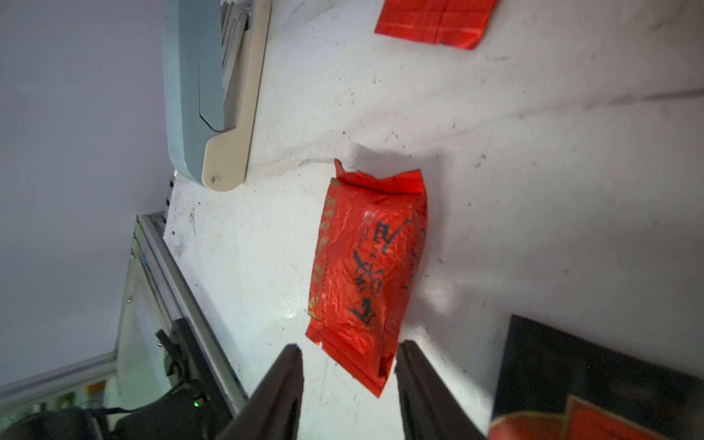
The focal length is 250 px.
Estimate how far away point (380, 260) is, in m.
0.107
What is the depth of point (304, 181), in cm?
17.1
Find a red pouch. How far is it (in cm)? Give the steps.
Location: (371, 267)
Edge pixels: (345, 369), (383, 178)
Span in pixels = sqrt((383 - 345)^2 + (369 - 178)^2) = 195 px
Physical span ≈ 9.0 cm
Distance from the camera = focal length * physical span / span in pixels = 250 * 9.0 / 195 = 11.5 cm
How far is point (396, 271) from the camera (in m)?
0.105
